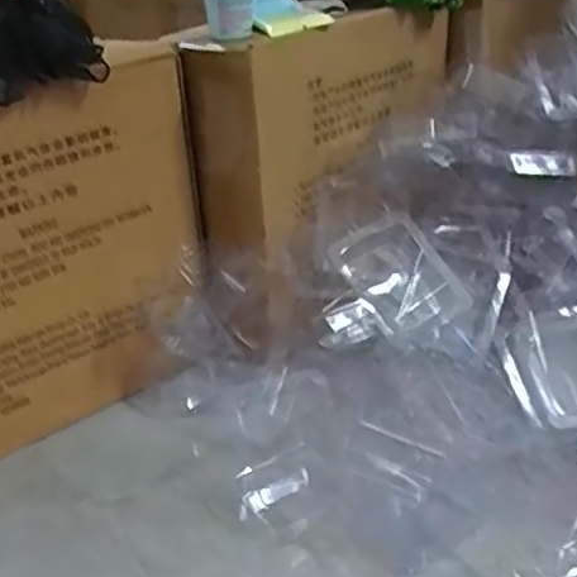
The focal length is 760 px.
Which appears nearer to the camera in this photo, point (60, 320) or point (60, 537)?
point (60, 537)

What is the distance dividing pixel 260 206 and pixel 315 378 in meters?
0.139

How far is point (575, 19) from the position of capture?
2.160 feet

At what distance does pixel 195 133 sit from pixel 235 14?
9.5cm

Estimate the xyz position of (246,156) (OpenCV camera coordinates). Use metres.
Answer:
(-0.033, -0.101, 0.587)

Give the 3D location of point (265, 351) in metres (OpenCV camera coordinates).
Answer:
(-0.020, 0.053, 0.641)

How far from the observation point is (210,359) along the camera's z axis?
0.633 metres

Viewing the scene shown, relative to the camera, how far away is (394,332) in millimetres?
600

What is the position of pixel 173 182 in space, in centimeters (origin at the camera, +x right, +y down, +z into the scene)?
(-9.2, -8.4, 60.7)

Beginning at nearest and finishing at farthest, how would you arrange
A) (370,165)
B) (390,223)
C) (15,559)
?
1. (15,559)
2. (390,223)
3. (370,165)

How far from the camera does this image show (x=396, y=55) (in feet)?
2.323

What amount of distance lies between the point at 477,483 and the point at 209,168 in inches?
12.18

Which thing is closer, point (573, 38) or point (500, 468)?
point (500, 468)

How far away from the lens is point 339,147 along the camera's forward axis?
67.0cm

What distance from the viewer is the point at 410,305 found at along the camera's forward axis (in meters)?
0.608

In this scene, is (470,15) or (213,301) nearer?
(213,301)

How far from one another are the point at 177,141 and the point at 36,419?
24.8 centimetres

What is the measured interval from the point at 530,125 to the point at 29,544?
20.67 inches

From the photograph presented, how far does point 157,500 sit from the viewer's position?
52.2 centimetres

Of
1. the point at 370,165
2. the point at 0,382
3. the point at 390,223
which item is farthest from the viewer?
the point at 370,165

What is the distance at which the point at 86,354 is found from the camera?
60.3cm

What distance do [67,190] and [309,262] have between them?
8.64 inches

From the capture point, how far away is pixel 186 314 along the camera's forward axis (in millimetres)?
614
